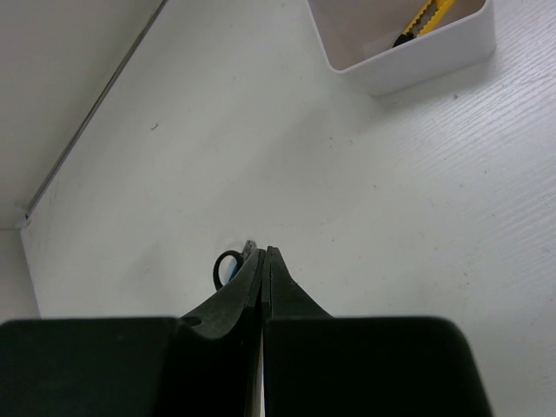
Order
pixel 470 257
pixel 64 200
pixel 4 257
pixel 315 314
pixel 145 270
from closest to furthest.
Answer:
1. pixel 315 314
2. pixel 470 257
3. pixel 145 270
4. pixel 64 200
5. pixel 4 257

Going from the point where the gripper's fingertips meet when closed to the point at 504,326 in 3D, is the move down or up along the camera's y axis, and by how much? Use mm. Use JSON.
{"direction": "down", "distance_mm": 60}

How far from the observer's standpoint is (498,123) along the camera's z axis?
9.15 inches

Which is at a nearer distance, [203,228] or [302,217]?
[302,217]

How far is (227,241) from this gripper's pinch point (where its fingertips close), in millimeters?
239

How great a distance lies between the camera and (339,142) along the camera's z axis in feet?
0.988

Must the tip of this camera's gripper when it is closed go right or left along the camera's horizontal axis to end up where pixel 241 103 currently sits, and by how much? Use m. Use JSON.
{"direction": "left", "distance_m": 0.035}

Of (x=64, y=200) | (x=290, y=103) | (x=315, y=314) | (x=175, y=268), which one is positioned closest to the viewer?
(x=315, y=314)

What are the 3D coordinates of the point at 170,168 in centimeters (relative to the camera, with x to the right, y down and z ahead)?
(-13.9, -5.5, 43.6)

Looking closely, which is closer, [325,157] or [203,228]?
[325,157]

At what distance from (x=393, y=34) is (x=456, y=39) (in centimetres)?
7.8

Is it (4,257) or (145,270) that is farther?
(4,257)

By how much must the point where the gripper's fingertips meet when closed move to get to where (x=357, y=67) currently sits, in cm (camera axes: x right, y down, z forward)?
(5.4, -10.9, 6.5)

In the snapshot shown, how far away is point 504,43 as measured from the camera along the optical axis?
22.9 centimetres

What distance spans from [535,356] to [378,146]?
0.182m

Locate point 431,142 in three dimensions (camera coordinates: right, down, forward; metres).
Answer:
(0.114, -0.052, 0.257)

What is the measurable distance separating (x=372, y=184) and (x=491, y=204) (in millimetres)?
87

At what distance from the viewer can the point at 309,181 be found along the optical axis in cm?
31.9

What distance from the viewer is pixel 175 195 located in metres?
0.431

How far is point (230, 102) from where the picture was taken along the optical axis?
1.225 ft

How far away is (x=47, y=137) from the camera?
587 mm

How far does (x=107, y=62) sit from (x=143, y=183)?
0.659ft

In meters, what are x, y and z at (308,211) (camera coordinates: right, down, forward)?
(0.027, 0.000, 0.321)

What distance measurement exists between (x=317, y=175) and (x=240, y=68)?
151mm

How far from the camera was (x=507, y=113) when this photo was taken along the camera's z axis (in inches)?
9.01

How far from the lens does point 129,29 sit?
0.477 m

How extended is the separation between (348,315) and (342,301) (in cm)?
1.4
